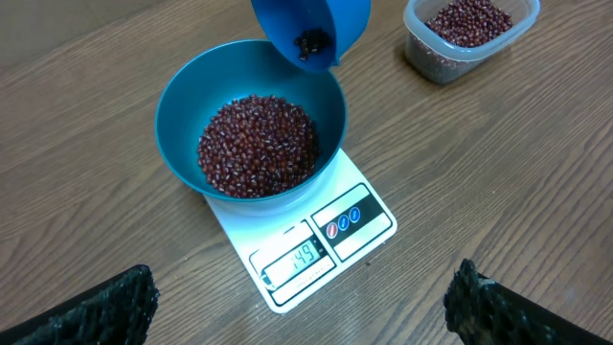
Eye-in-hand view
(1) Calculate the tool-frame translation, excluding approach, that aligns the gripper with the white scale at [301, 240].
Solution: left: 6 millimeters, down: 122 millimeters
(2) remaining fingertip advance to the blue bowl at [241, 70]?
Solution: around 269 millimeters
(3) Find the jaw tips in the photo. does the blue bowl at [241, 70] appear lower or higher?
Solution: higher
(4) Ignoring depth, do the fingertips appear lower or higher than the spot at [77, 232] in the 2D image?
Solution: lower
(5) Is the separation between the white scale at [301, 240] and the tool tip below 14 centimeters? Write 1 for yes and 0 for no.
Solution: 0
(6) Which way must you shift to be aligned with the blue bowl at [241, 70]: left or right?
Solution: left
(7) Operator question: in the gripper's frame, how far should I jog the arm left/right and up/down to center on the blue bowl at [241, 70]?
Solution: left: 69 millimeters, up: 26 millimeters
